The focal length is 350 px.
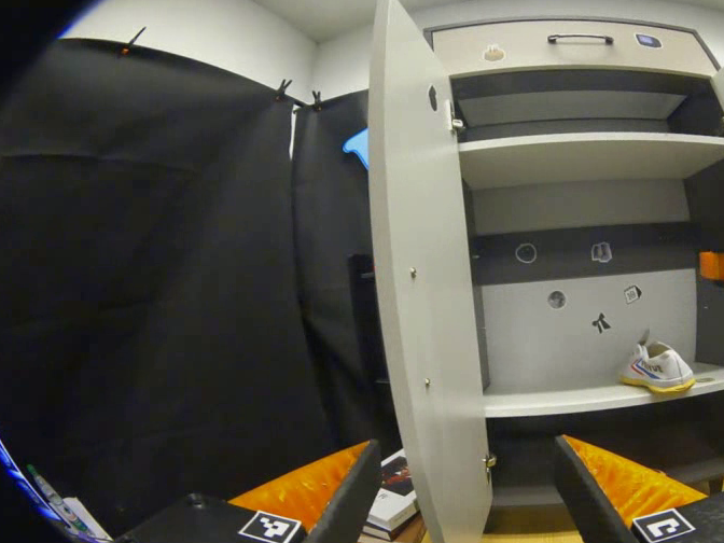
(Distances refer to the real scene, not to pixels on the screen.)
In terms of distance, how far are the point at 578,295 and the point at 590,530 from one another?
0.65 meters

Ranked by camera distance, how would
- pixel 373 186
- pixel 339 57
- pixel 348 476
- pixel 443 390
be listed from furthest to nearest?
pixel 339 57 > pixel 443 390 > pixel 373 186 > pixel 348 476

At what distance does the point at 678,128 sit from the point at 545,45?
1.214ft

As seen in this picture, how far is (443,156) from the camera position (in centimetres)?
38.5

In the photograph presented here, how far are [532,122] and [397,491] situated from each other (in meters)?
0.92

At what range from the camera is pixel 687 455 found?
0.30 meters

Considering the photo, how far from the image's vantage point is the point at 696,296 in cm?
47.1

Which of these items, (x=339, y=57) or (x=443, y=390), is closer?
(x=443, y=390)

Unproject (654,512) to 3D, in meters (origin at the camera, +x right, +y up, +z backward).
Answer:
(0.076, -0.081, -0.047)

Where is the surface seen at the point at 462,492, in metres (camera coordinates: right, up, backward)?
(0.086, -0.264, -0.281)

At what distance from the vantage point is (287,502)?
0.09m

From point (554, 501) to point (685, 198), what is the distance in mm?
748

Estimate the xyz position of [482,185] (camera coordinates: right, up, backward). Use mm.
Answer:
(237, 206, -661)

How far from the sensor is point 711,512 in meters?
0.03

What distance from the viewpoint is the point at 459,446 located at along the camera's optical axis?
0.30 metres

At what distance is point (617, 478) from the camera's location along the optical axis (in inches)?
2.86

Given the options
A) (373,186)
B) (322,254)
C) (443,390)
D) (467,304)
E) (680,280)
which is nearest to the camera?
(373,186)

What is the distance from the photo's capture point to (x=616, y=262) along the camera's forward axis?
22.11 inches

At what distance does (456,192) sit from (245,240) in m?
0.66

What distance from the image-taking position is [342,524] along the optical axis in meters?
0.08

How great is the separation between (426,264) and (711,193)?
1.955 ft

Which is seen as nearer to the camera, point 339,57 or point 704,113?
point 704,113

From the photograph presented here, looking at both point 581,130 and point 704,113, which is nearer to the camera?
point 704,113
